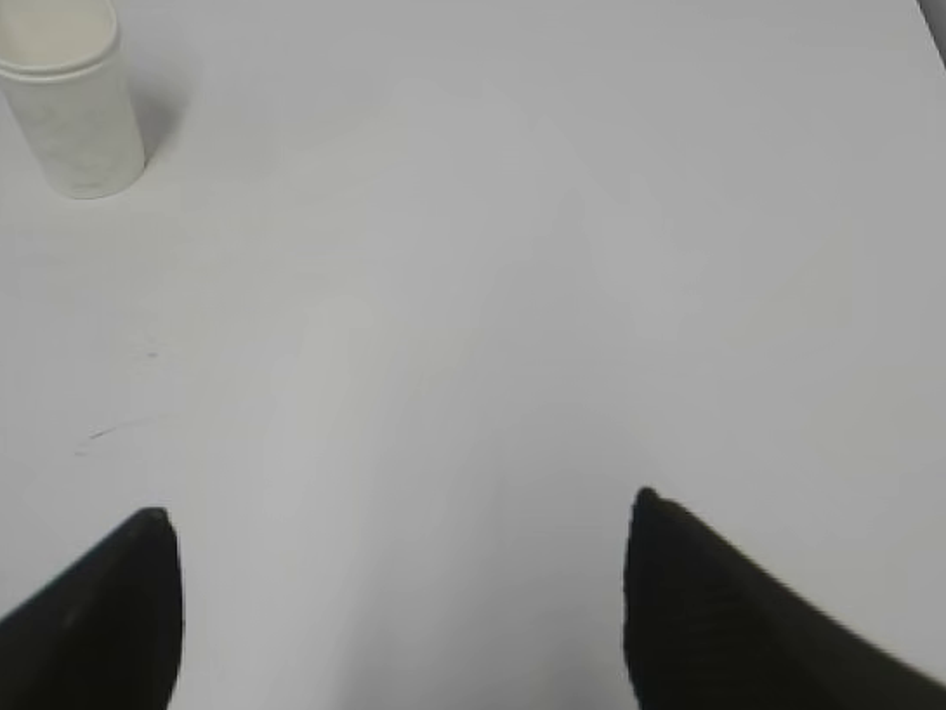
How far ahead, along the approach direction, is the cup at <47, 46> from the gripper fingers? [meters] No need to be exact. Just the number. 0.37
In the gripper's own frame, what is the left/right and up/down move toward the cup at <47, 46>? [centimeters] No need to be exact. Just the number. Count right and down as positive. (-17, -5)
